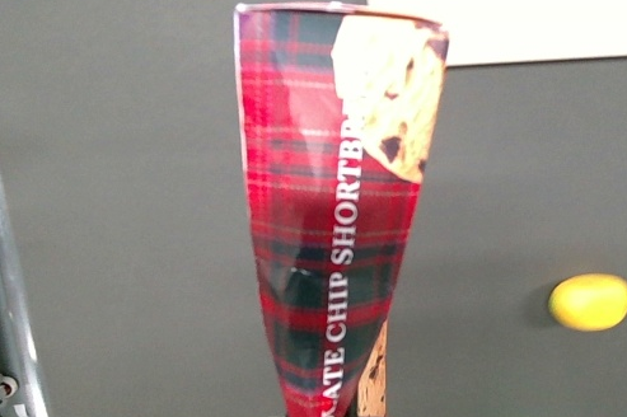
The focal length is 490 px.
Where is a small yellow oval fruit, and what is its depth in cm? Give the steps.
Pixel: (589, 301)
Opposite edges: (591, 273), (591, 329)
Span in the image = 329 − 273 = 56 px
Physical span ≈ 5.9 cm
Distance = focal length × physical span ÷ span in the image = 490 × 5.9 ÷ 56 = 51.6 cm
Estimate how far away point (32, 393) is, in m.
0.578
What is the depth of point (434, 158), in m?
0.512
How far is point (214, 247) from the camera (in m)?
0.535
